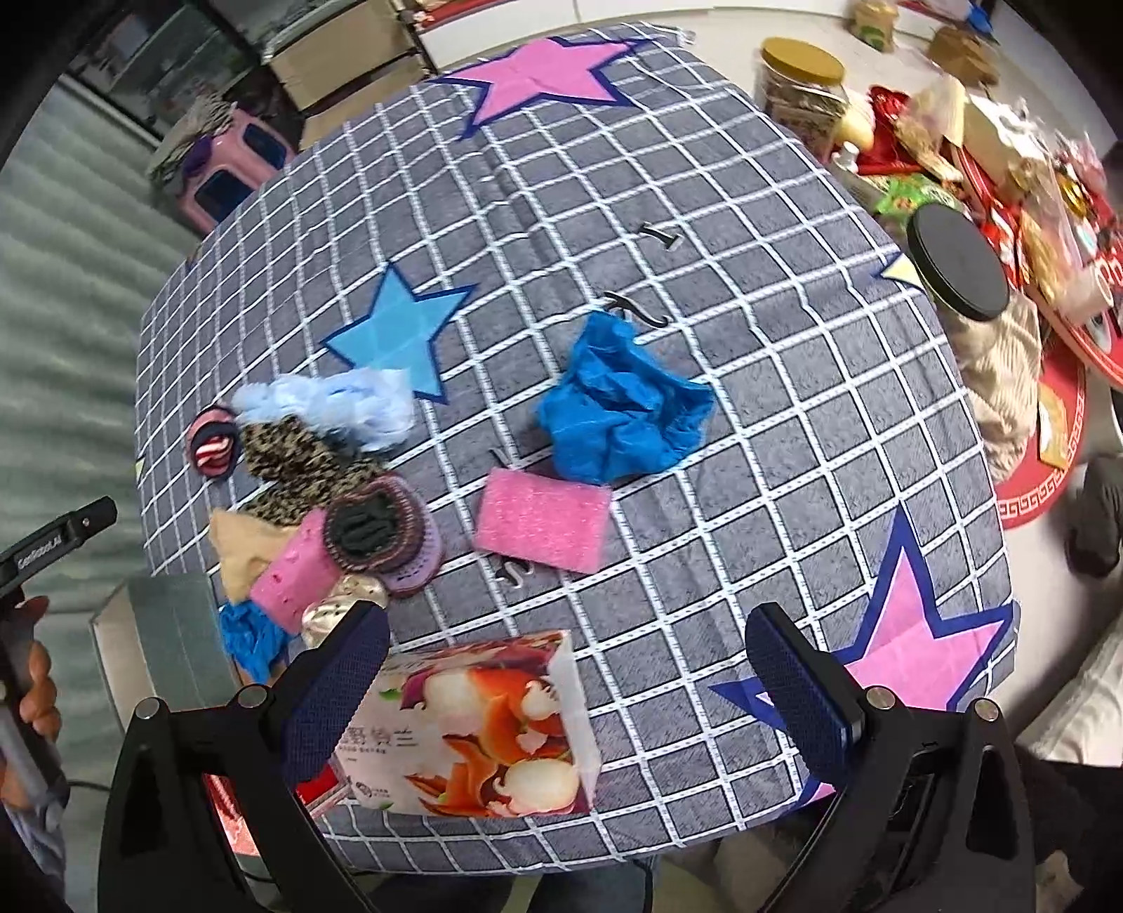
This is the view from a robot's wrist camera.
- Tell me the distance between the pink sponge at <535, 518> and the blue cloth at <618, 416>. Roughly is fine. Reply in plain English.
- They're about 3 inches apart.
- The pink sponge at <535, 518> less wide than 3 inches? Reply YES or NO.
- YES
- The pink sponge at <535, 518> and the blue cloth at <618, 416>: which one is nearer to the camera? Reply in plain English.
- Should be the blue cloth.
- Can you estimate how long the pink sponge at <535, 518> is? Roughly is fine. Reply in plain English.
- around 3 inches
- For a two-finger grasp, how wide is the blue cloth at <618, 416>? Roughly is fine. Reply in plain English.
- Maybe 3 inches.
